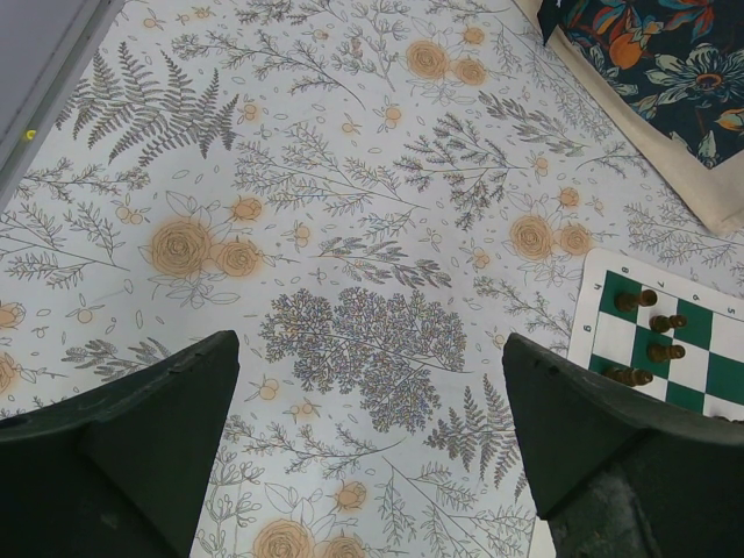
Input: If the dark brown pawn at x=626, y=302 were pushed farther away from the gripper in the camera view, which side of the gripper would it end up on, left or right?
Output: right
Input: Which side of the dark brown pawn do I put my fingers on to slide it farther from the gripper, right or left, in the camera view?
Output: left
